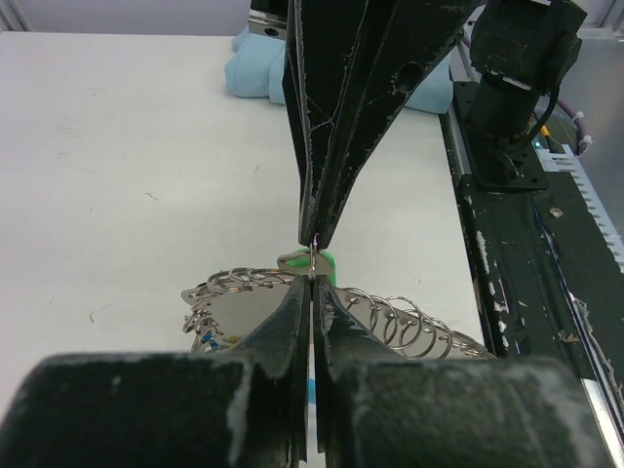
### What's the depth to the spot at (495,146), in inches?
About 16.1 in.

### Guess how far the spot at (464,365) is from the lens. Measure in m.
About 0.033 m.

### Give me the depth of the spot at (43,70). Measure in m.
About 0.552 m.

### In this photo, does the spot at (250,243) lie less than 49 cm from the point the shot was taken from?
Yep.

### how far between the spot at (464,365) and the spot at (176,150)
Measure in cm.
About 44.6 cm.

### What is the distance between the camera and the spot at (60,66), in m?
About 0.559 m.

